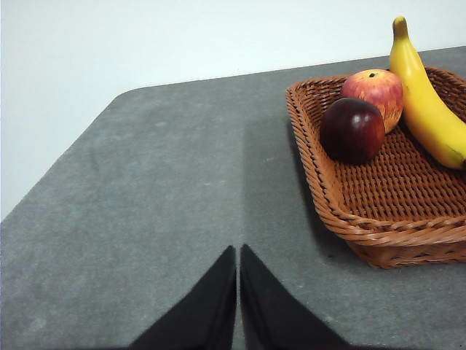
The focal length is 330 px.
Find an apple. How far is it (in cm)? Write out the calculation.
Position in the image: (375, 90)
Edges: (355, 73), (401, 113)
Apparent span = sqrt((401 - 355)^2 + (113 - 73)^2) = 61 px
Real span ≈ 6.7 cm
Distance from the camera = focal length * real span / apparent span = 330 * 6.7 / 61 = 36.2 cm
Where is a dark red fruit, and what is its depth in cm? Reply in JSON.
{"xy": [353, 130], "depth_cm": 32.0}
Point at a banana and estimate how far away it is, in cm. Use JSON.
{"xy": [422, 102], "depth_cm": 35.5}
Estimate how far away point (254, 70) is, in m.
0.702
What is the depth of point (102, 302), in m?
0.261
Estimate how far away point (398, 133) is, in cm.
38.9
